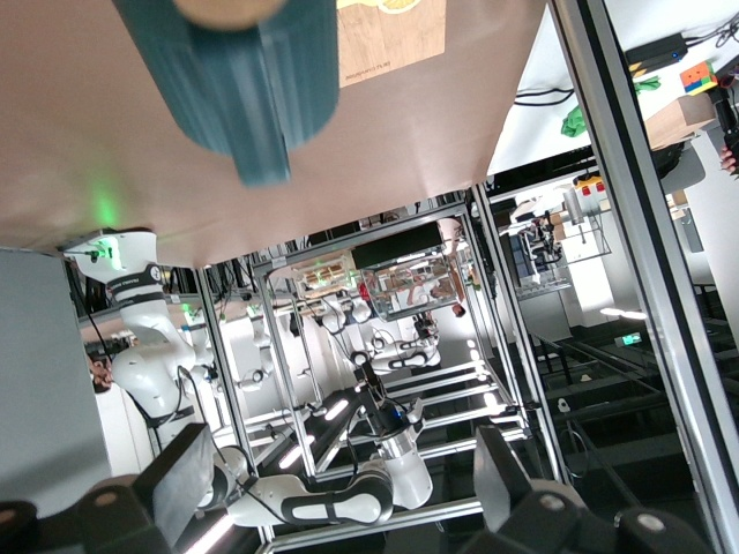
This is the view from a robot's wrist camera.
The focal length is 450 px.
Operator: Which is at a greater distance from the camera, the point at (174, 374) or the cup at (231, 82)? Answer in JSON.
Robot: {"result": "point at (174, 374)"}
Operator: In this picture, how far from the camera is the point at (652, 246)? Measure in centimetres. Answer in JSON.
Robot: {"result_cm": 45.9}
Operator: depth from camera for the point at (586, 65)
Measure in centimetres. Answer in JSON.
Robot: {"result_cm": 48.1}
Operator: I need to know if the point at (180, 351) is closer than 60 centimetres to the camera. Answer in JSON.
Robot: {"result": false}
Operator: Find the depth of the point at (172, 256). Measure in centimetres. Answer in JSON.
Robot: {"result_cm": 154.5}
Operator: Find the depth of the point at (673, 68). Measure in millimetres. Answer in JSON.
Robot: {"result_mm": 1063}
